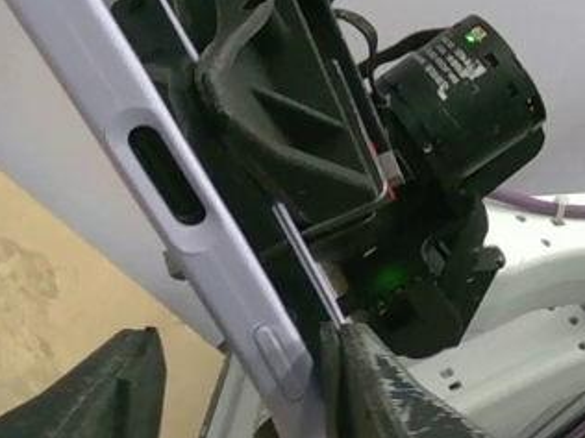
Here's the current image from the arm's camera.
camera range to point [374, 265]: 35.0 cm
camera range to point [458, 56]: 31.8 cm
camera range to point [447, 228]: 34.3 cm
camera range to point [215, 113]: 16.7 cm
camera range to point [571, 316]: 51.0 cm
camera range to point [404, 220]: 34.0 cm
